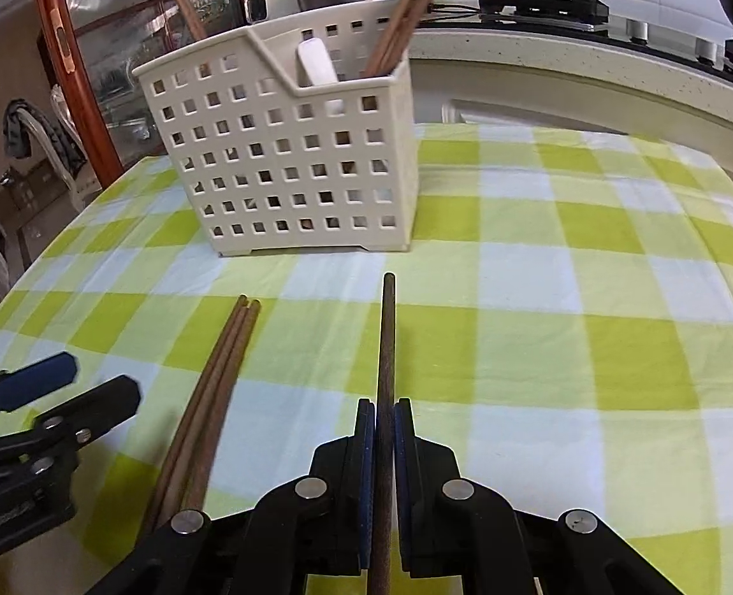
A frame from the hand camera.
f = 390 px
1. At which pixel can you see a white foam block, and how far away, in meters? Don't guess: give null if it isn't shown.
null
2. Locate a pale counter with one point. Don't guess: give null if it isn't shown.
column 603, row 55
